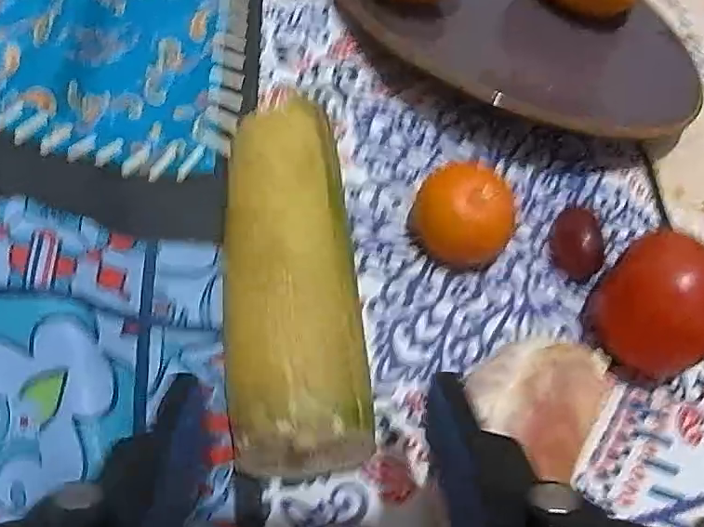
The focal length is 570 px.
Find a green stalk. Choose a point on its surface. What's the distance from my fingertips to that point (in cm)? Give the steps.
Where the fingertips would meet: pixel (318, 391), depth ≈ 13.1 cm
Green stalk: pixel (290, 276), depth ≈ 14.0 cm
Forward = object depth − fingertip depth = 14.0 − 13.1 = 0.9 cm
Right of the fingertips ≈ -0.7 cm
Down from the fingertips ≈ -2.6 cm
Total distance = √(forward² + right² + down²) = √(0.9² + (-0.7)² + (-2.6)²) = 2.8 cm
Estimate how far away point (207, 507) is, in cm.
13.3
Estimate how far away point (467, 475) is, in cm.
8.7
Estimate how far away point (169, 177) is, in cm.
18.7
